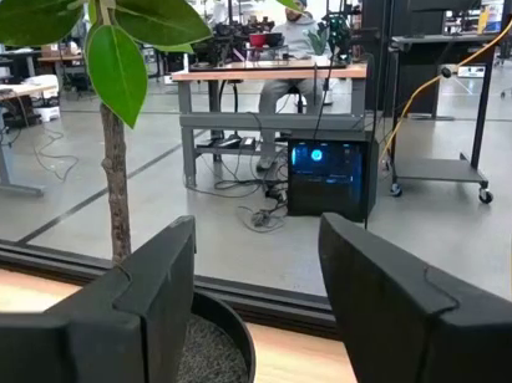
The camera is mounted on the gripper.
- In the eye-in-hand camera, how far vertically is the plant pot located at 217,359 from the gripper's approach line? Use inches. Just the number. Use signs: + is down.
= +4.9
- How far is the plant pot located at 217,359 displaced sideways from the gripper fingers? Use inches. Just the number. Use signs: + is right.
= -0.4
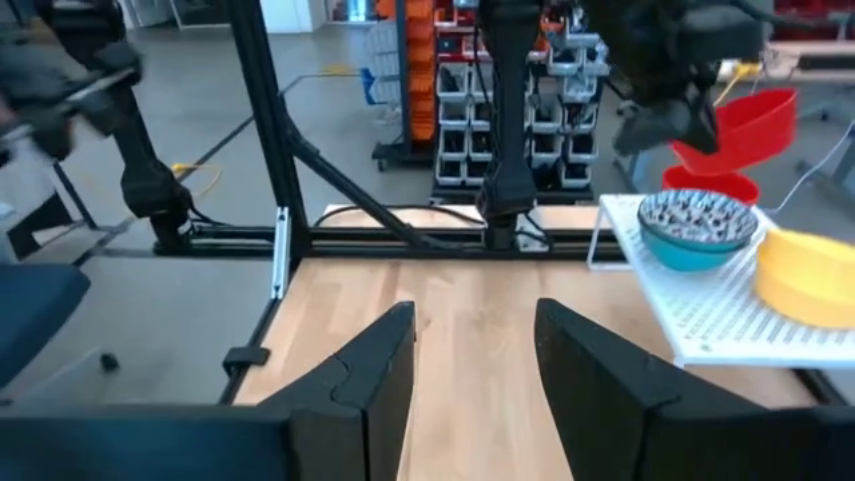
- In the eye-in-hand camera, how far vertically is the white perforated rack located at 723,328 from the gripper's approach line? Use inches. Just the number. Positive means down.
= +7.2
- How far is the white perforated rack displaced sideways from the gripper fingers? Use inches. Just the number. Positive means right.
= +11.5
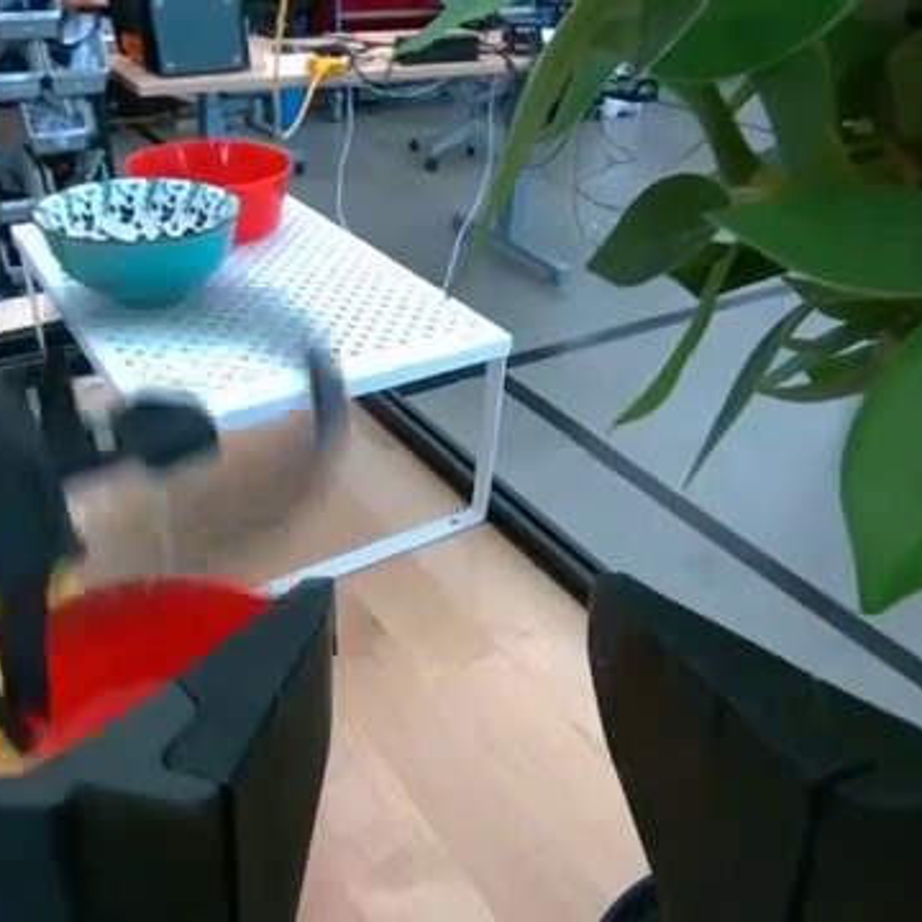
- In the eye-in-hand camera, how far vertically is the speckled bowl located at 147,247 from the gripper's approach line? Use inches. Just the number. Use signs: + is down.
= -0.4
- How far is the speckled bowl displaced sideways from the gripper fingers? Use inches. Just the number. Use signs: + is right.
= -5.4
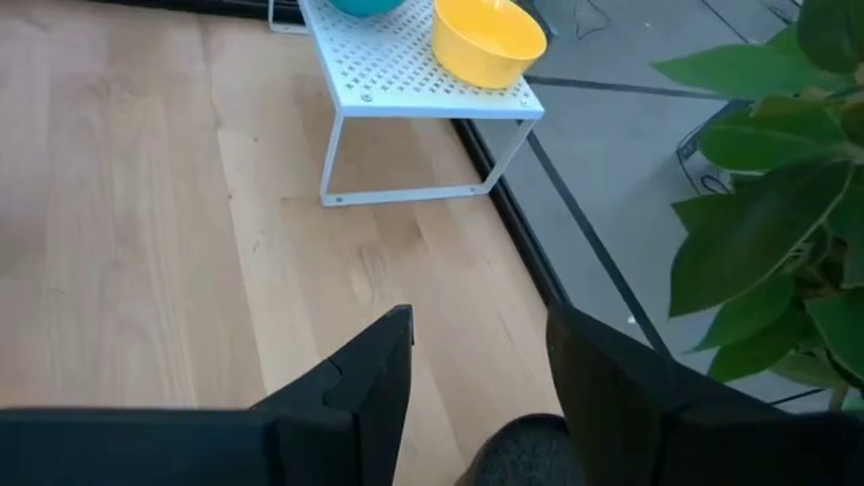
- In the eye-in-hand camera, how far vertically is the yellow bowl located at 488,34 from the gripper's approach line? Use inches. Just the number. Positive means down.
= -4.1
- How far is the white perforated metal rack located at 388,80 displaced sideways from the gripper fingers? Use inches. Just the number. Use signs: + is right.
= -2.1
